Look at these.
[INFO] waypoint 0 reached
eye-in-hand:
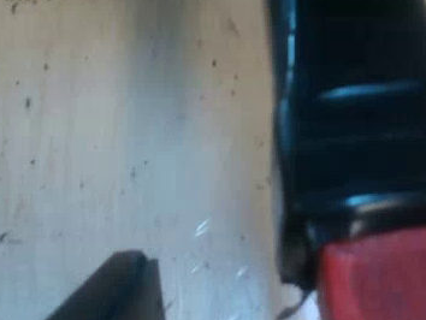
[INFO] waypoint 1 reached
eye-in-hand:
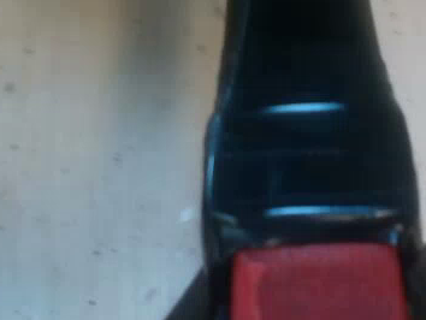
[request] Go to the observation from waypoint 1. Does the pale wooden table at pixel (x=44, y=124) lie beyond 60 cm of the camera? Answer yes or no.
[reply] No.
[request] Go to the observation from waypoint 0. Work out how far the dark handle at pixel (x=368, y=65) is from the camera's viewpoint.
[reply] Estimated at 9 cm.
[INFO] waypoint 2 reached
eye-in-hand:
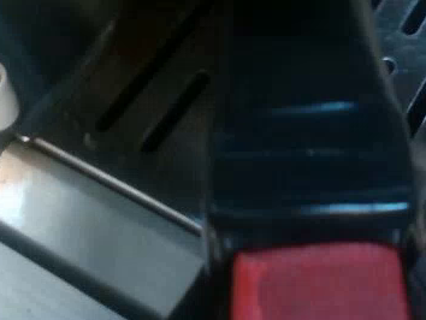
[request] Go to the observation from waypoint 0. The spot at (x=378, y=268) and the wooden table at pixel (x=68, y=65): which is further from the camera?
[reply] The more distant is the wooden table at pixel (x=68, y=65).
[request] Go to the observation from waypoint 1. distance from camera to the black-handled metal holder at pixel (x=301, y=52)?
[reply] Estimated at 11 cm.
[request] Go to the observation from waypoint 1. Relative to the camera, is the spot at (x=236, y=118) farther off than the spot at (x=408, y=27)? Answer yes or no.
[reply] No.
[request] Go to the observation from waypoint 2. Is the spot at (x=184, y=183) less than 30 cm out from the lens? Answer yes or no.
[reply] Yes.
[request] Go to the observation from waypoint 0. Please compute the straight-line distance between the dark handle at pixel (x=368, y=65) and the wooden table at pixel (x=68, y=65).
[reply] Just about 22 cm.
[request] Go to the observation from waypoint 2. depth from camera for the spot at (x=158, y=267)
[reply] Close to 20 cm.
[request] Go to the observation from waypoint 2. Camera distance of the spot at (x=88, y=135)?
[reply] About 22 cm from the camera.
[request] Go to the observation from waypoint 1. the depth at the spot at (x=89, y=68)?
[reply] 29 cm, roughly.
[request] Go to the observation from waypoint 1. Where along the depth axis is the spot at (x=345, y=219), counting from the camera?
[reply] Around 9 cm.
